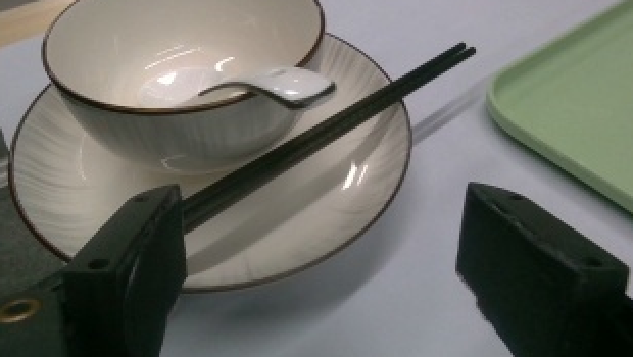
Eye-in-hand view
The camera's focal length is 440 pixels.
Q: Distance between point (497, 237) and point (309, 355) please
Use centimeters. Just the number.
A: 10.1
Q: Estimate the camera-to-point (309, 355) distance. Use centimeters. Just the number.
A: 16.4
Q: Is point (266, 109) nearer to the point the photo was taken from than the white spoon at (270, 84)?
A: no
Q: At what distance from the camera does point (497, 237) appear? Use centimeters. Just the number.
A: 8.7
